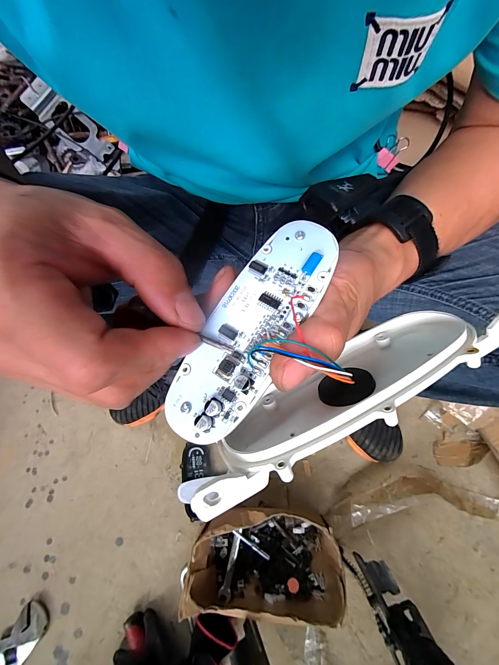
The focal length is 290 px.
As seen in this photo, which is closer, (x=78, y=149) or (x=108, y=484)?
(x=108, y=484)

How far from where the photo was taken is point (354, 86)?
7.10 inches

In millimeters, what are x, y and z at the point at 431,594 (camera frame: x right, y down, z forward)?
(294, 423, 459)

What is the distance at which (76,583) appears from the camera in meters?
0.490

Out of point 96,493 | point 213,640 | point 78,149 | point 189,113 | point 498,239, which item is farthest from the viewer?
point 78,149

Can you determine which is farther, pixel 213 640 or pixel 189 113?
pixel 213 640

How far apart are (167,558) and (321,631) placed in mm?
271

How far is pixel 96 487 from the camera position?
1.803ft

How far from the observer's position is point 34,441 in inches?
23.10

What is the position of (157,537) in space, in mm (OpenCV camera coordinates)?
(-165, 366, 510)

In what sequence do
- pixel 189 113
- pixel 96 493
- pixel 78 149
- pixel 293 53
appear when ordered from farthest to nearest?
pixel 78 149 → pixel 96 493 → pixel 189 113 → pixel 293 53

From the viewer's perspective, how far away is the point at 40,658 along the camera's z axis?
45.0cm

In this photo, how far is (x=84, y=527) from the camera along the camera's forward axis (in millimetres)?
522

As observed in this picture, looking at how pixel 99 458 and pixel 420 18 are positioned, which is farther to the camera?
pixel 99 458

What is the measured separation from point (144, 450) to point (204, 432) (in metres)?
0.527

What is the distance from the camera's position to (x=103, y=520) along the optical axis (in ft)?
1.721

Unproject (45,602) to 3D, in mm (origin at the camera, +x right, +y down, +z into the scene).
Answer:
(-344, 454, 480)

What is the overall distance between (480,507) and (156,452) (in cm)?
59.5

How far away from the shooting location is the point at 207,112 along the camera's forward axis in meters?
0.200

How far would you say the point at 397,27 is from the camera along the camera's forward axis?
0.497 ft

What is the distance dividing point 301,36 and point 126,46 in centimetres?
10.1

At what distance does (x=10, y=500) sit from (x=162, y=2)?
745 millimetres
